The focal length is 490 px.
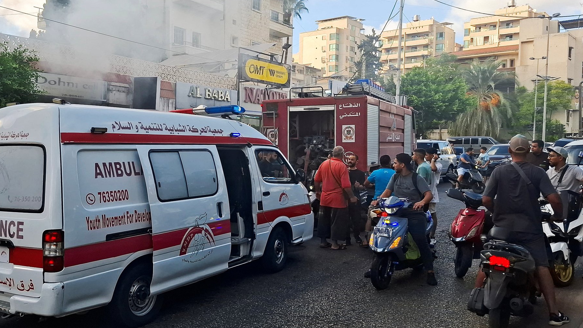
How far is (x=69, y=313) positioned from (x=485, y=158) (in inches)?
789

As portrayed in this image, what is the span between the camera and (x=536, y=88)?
45.7 metres

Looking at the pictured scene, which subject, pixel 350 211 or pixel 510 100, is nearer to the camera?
pixel 350 211

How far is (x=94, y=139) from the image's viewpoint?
13.3 feet

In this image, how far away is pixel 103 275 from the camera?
13.2ft

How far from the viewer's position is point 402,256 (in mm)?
5606

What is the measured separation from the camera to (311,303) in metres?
5.17

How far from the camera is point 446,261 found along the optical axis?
6.98 meters

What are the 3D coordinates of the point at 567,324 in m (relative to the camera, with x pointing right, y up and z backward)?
(2.58, -1.50, -4.55)

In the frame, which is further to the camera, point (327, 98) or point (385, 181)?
point (327, 98)

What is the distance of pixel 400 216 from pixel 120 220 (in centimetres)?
319

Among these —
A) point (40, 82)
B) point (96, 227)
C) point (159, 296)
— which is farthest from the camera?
point (40, 82)

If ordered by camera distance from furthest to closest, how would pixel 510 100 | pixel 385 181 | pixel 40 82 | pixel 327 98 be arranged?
pixel 510 100, pixel 40 82, pixel 327 98, pixel 385 181

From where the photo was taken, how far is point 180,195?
15.7 ft

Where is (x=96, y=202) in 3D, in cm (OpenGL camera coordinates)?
(-161, -32, -400)

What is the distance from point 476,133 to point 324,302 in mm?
38786

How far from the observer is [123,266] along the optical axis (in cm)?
419

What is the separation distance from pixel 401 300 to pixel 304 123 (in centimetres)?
719

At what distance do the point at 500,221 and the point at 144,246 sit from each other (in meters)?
3.18

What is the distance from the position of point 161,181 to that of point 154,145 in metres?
0.35

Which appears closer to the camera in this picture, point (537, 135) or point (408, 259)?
point (408, 259)

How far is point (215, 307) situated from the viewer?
5.03 m

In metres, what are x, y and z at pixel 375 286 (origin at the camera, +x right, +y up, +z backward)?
(0.96, -1.39, -5.53)
